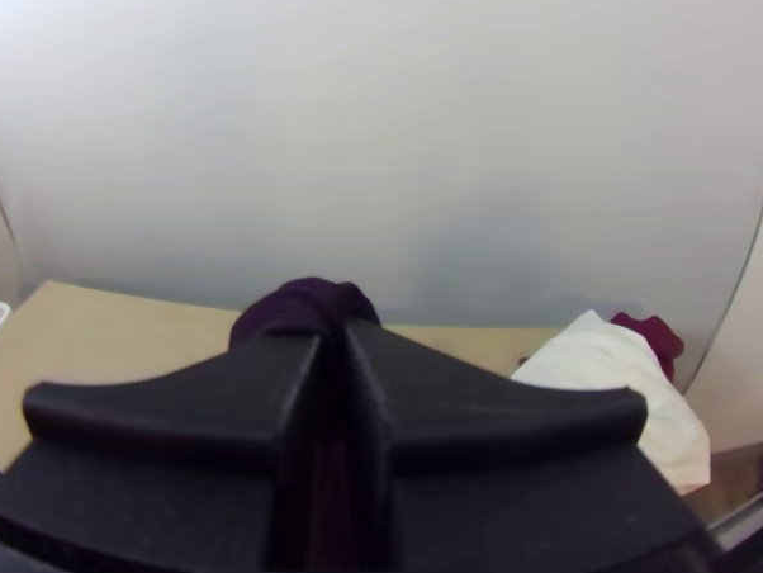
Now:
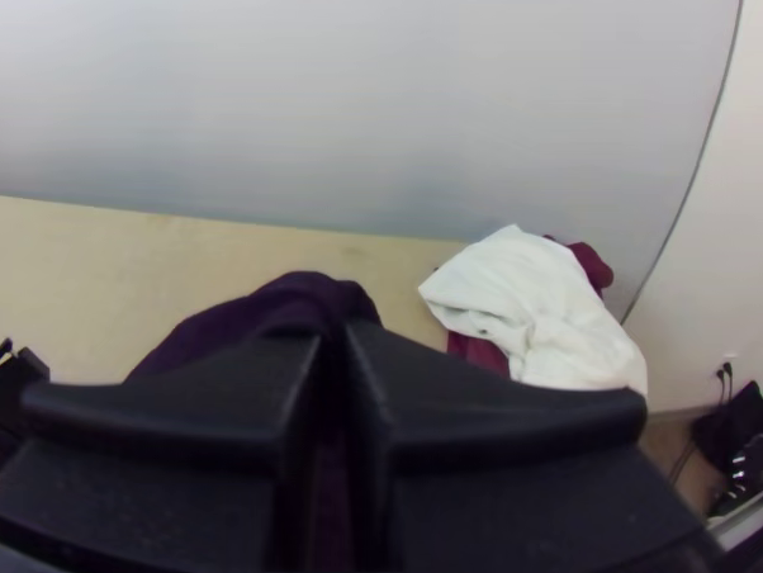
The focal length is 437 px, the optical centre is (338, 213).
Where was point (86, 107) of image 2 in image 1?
[170, 206]
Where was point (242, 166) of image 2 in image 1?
[330, 261]
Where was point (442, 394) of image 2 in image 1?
on the gripper
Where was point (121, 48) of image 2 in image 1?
[200, 153]
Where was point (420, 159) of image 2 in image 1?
[500, 246]
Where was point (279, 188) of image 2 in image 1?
[366, 280]
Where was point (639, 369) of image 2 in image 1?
[702, 444]
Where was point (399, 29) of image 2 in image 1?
[473, 127]
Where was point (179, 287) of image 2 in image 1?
hidden
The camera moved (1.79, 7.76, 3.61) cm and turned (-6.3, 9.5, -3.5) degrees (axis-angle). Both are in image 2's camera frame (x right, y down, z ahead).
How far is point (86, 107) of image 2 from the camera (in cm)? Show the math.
Match in image 1: (170, 206)
Lens distortion: too large to triangulate
Depth by eye ≈ 70.8 cm
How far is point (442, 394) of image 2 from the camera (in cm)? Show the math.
Match in image 1: it moves with the camera, so can't triangulate
Depth by eye ≈ 4.9 cm
